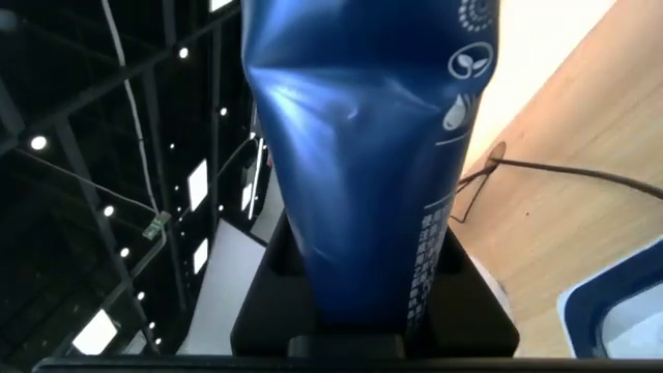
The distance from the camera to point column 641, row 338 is 119 mm.
